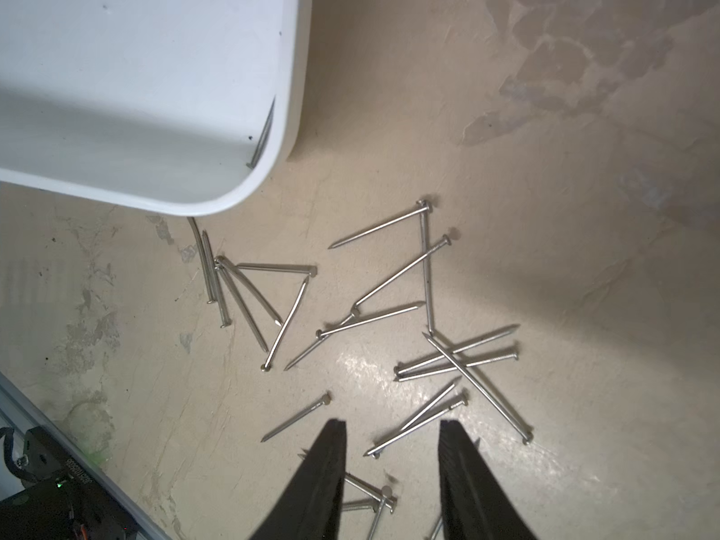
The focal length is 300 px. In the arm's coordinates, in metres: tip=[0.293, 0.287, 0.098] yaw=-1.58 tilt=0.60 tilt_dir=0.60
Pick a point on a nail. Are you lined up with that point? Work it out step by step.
Nail: at (425, 207)
Spot straight below the gripper: (448, 365)
Offset right in the picture ≈ -0.012 m
Offset up in the picture ≈ 0.085 m
Picture right, in the arm's axes = (cos(yaw), sin(yaw)) = (cos(-1.58), sin(-1.58)) = (-0.009, -1.000)
Picture up, in the arm's axes = (-sin(yaw), cos(yaw)) = (1.000, -0.009)
Move = offset right × picture right + offset up × picture up = -0.012 × (-0.009, -1.000) + 0.085 × (1.000, -0.009) = (0.085, 0.011) m
Goal = tip + move = (0.293, 0.287) + (0.085, 0.011) = (0.378, 0.298) m
Distance to move = √(0.085² + 0.011²) = 0.086 m
Lined up (within 0.02 m)? 0.086 ≥ 0.02, so no
